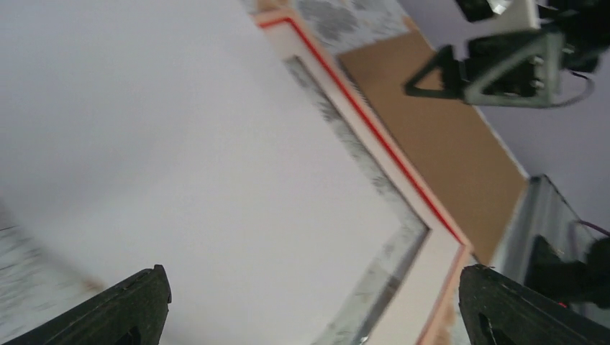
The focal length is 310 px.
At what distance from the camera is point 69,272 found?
0.727 feet

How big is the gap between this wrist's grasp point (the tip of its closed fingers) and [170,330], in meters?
0.201

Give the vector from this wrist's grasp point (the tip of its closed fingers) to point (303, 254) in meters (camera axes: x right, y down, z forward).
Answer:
(-0.004, 0.052, 0.230)

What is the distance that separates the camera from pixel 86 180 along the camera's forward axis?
24.8 cm

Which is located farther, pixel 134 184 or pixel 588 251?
pixel 588 251

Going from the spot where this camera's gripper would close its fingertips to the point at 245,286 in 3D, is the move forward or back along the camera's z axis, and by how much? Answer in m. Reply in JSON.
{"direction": "forward", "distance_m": 0.187}

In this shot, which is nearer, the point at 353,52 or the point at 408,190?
the point at 408,190

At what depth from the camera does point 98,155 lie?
260 mm

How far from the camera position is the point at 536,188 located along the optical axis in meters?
0.694

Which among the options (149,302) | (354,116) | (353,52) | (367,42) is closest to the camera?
(149,302)

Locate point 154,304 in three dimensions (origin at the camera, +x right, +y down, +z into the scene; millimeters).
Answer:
(-44, 38, 88)

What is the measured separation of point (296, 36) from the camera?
0.450 meters

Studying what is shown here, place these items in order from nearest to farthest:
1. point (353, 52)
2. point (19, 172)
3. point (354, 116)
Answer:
1. point (19, 172)
2. point (354, 116)
3. point (353, 52)

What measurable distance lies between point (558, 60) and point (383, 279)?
0.909 feet

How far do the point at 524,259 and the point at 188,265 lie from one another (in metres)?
0.565

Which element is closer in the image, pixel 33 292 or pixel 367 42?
pixel 33 292

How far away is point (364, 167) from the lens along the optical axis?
0.423 meters

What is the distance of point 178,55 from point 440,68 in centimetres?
30.3

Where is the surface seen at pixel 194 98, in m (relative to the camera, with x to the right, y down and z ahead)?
(-0.118, -0.078, 0.328)

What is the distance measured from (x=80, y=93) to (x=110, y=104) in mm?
24

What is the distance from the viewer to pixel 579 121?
646 mm

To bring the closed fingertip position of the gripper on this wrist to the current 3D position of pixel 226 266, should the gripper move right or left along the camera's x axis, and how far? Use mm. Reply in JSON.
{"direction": "left", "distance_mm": 74}

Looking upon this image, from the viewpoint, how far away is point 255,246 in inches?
11.88

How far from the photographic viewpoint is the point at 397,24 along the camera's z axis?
0.638m

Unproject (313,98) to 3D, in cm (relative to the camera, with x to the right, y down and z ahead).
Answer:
(0.9, -10.0, 42.3)

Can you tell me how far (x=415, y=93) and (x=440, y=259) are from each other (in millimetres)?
232

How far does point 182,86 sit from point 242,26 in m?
0.137
